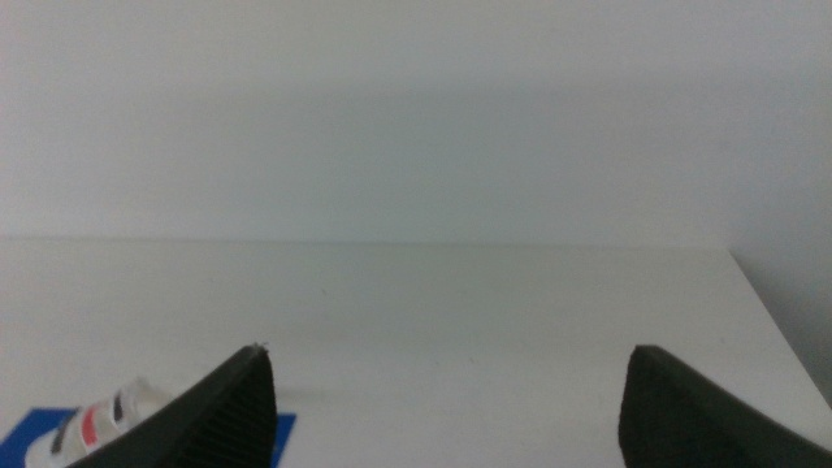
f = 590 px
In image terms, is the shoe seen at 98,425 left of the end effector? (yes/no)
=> Yes
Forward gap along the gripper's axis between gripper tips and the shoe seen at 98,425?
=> 22.5 cm
